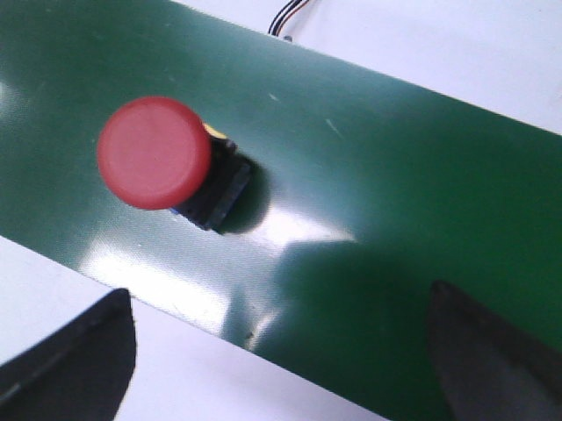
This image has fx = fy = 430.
Which would the camera see as farther away: the spot at (223,43) or the spot at (198,217)? Answer: the spot at (223,43)
Which would the camera see as farther away: the spot at (106,39) or the spot at (421,308)? Answer: the spot at (106,39)
Report the depth value at the spot at (514,124). Spell it out. Answer: twenty centimetres
From this vantage point, how far off is the spot at (314,74)? Spell it out. Answer: twenty-two centimetres
Could you estimate how far the spot at (486,114) is from the camera? Spell it out. Answer: twenty-one centimetres
Any idea how far the spot at (106,39) is from the spot at (514,124)? Spell it out. Answer: twenty-one centimetres
How far apart are the spot at (314,74) and the spot at (421,308) in real space, point to point? Spell it out. Answer: twelve centimetres
